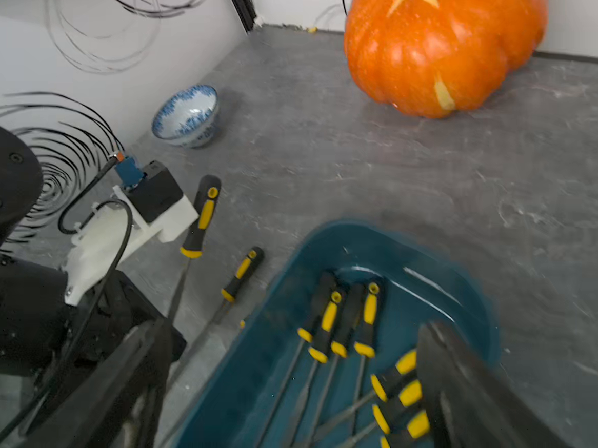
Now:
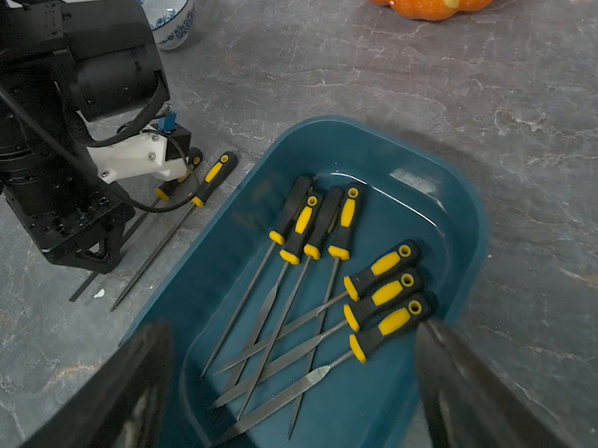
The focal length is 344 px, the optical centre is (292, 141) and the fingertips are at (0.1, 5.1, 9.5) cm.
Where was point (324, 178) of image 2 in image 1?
[346, 272]
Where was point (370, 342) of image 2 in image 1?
[400, 445]
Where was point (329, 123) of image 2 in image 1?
[346, 226]
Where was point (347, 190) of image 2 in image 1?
[368, 285]
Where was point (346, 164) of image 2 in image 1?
[365, 259]
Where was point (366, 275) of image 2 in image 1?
[392, 374]
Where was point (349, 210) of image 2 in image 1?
[371, 305]
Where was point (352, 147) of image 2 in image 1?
[369, 245]
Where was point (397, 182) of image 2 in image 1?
[413, 276]
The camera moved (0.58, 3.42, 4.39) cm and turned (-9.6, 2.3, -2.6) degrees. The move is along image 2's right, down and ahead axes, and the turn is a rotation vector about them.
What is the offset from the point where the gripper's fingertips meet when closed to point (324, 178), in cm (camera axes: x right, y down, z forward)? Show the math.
Match in image 1: (346, 272)
Lens distortion: small, but non-square pixels can throw off triangulation
Estimated depth: about 32.1 cm
Right of the camera: about 3.0 cm
Down from the camera: about 3.2 cm
From the fingertips = (right, down, depth) - fingertips = (3.0, 3.2, 32.1) - (0.1, 5.1, 9.5) = (2.9, -1.9, 22.6) cm
Between the fingers? no
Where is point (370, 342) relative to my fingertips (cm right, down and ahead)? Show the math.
Match in image 1: (400, 445)
Lens distortion: small, but non-square pixels can throw off triangulation
Estimated depth: about 23.5 cm
Right of the camera: about 5.3 cm
Down from the camera: about 12.8 cm
From the fingertips = (right, down, depth) - fingertips = (5.3, 12.8, 23.5) - (0.1, 5.1, 9.5) = (5.2, 7.7, 14.0) cm
Between the fingers? no
